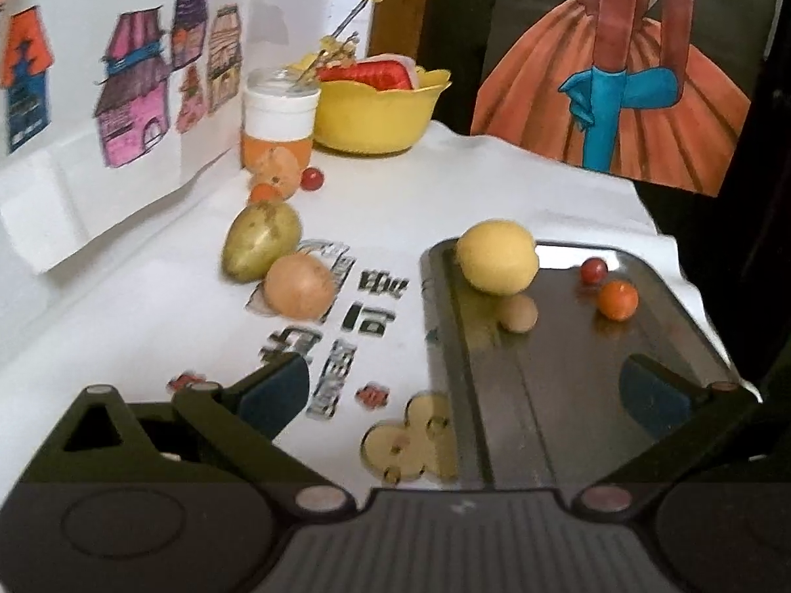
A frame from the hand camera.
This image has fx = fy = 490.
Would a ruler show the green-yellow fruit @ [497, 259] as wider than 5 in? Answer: no
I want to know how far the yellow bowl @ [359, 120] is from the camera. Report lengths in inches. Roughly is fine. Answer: I'd say 21 in.
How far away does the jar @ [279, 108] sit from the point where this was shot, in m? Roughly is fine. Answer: I'd say 0.46 m.
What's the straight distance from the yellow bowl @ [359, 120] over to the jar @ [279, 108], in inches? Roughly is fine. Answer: I get 4 in.
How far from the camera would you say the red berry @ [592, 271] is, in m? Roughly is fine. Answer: 0.41 m.
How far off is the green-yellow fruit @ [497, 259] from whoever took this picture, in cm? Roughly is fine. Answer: Around 36 cm.
